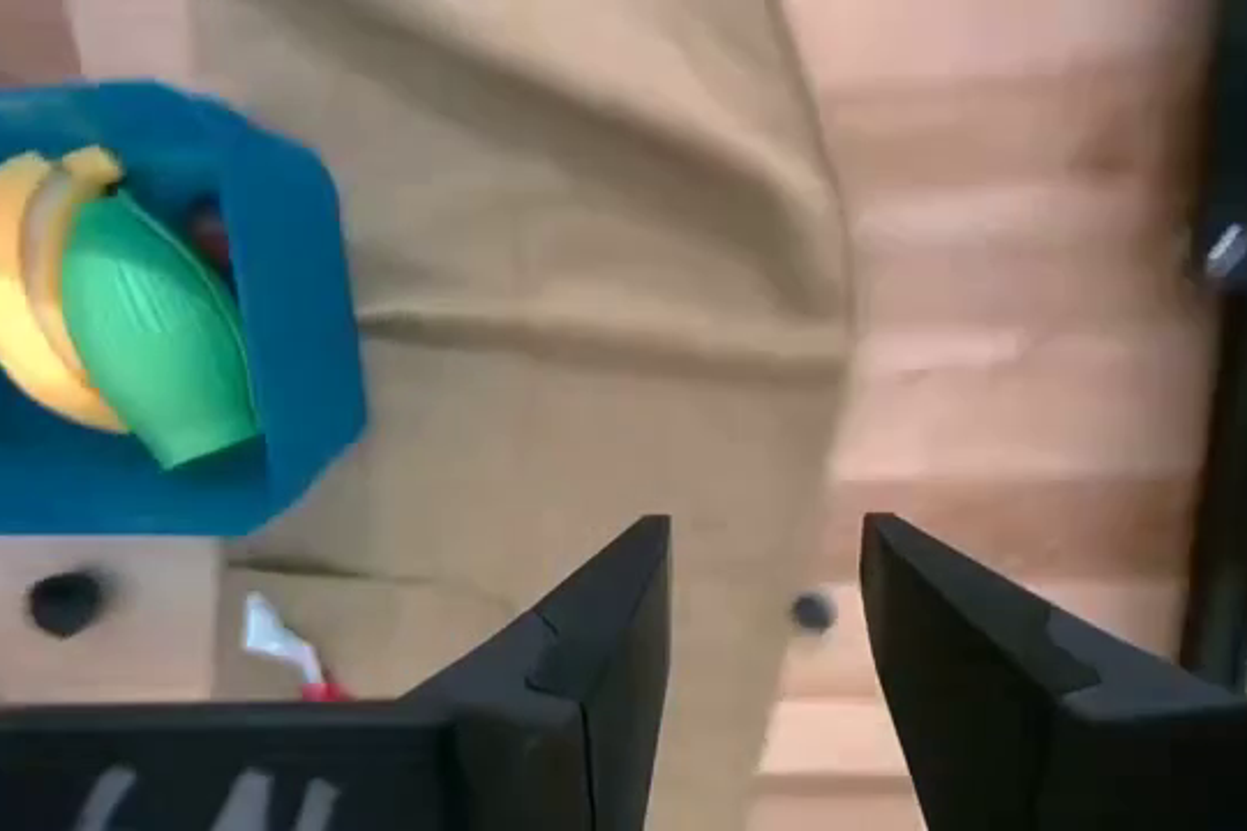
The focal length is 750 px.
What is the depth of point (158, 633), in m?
0.307
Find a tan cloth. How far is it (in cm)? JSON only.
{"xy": [564, 141], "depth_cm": 25.4}
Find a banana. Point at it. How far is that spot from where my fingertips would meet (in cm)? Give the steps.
Where the fingertips would meet: at (777, 544), depth ≈ 10.9 cm
Banana: at (26, 199), depth ≈ 22.2 cm
Ahead = object depth - fingertip depth = 22.2 - 10.9 = 11.3 cm
Right of the fingertips ≈ -21.4 cm
Down from the fingertips ≈ -8.4 cm
Straight-line distance = √(ahead² + right² + down²) = √(11.3² + (-21.4)² + (-8.4)²) = 25.6 cm
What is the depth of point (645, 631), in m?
0.081
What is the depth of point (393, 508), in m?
0.285
